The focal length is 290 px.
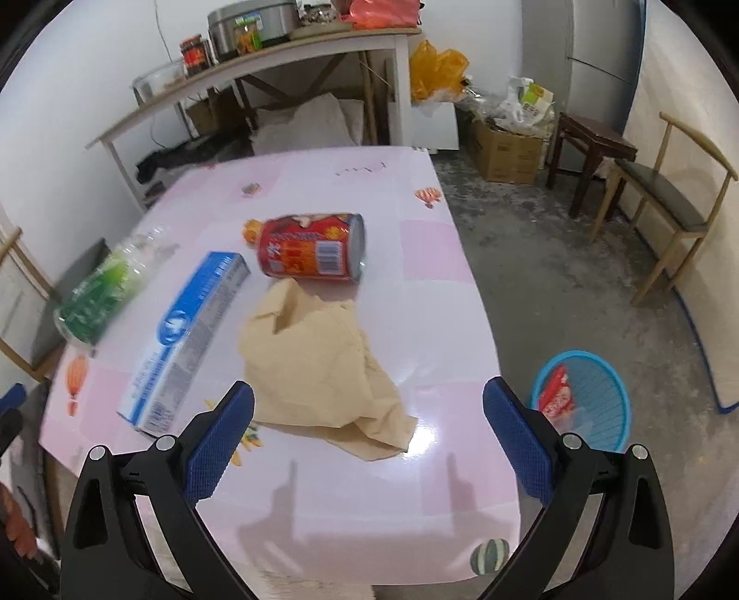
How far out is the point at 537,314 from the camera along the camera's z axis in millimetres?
759

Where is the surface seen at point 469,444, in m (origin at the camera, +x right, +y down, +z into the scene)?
(0.071, 0.097, 0.171)

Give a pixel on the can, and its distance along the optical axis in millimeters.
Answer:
(312, 247), 228 millimeters

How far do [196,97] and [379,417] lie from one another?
6.080 feet

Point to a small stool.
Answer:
[596,143]

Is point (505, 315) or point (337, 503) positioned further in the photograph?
point (505, 315)

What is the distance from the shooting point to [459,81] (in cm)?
121.4

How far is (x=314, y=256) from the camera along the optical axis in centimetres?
23.0

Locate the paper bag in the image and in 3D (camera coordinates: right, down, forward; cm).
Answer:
(319,356), at (-3.1, 3.3, 18.3)

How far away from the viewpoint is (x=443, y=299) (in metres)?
0.250

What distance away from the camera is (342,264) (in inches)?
9.04

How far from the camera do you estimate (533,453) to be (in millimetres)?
64

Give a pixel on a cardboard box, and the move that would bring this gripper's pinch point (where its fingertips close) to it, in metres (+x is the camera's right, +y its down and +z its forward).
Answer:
(508, 148), offset (0.670, -0.774, 0.938)

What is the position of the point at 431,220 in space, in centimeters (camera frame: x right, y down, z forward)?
(7.7, -10.0, 32.2)

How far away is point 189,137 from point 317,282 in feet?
5.356

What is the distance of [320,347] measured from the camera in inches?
7.33

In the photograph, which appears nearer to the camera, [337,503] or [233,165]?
[337,503]

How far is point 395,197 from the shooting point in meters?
0.358

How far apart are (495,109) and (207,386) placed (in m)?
1.571

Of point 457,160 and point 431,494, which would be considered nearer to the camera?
point 431,494

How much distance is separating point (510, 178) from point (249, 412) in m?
1.501

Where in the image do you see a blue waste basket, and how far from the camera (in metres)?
(596, 397), 0.443 metres
